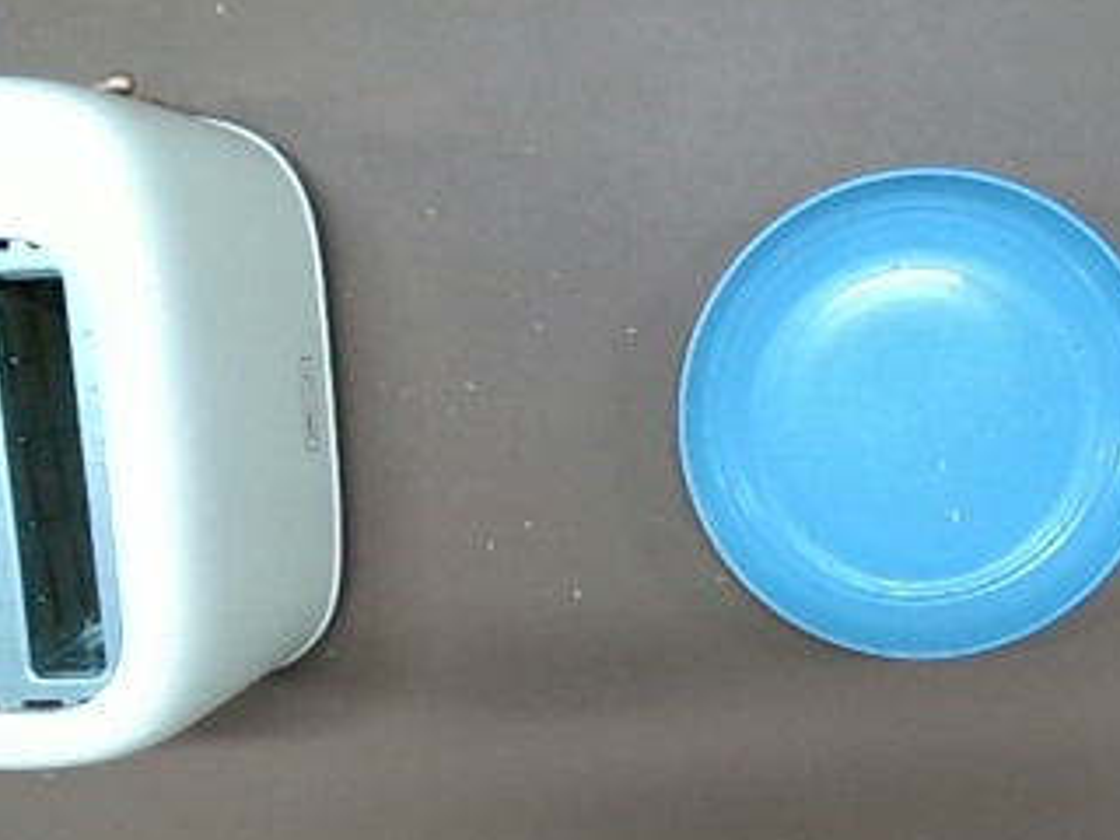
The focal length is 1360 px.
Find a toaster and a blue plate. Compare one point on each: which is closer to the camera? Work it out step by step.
Toaster: at (50, 292), depth ≈ 44.0 cm
Blue plate: at (922, 404), depth ≈ 56.3 cm
Depths: 44.0 < 56.3
Answer: toaster
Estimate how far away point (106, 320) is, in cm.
41.5
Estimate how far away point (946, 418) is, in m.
0.56
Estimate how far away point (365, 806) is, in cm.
60.5
